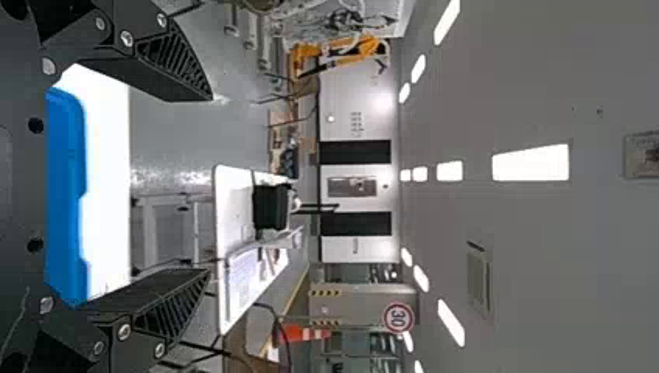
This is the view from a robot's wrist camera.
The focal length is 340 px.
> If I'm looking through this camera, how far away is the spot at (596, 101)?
84.4 in
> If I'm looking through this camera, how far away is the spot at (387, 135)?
362.7 in
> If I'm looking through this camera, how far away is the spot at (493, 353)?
146.2 in
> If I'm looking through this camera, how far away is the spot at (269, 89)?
187.9 in
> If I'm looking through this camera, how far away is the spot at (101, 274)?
21.5 in
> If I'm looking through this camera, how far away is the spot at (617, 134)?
77.9 in
